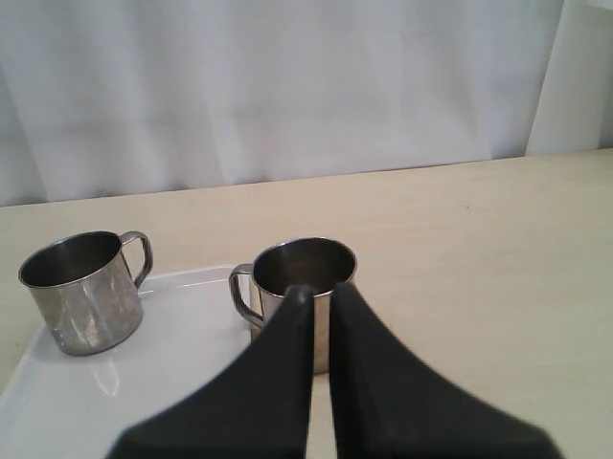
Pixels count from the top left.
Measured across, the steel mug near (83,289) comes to 0.113 meters.
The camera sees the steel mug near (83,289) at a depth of 0.397 meters.
